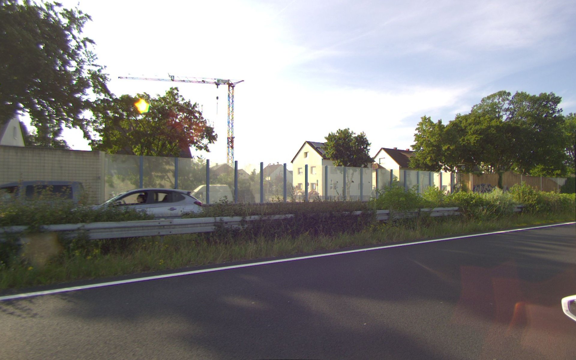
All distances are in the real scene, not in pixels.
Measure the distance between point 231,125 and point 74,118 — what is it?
100ft

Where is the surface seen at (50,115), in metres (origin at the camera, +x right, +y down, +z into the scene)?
(-15.11, -4.01, 18.60)

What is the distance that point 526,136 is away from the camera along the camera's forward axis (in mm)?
47997

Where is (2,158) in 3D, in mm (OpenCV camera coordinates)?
(-13507, -1069, 13886)

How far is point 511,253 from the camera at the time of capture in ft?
21.3

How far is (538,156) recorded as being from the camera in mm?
50335

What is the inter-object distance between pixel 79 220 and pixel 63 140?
61.3 metres

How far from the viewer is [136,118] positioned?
62.6ft

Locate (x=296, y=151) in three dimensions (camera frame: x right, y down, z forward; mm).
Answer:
(1113, -5452, 55475)

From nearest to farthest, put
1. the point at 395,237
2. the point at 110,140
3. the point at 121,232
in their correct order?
the point at 121,232
the point at 395,237
the point at 110,140

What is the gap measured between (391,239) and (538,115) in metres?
51.8

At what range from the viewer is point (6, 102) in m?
16.6

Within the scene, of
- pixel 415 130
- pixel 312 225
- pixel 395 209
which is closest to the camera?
pixel 312 225

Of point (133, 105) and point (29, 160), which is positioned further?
point (133, 105)

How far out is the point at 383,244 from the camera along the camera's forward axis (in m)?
7.19

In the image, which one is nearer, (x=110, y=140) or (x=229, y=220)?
(x=229, y=220)

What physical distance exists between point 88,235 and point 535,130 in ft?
186

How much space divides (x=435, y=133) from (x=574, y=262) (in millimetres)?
31614

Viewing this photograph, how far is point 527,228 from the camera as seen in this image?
10.1 m

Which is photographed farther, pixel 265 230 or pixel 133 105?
pixel 133 105

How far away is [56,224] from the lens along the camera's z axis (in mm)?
5223

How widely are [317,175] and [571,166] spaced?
6008cm

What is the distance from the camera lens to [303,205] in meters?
7.92
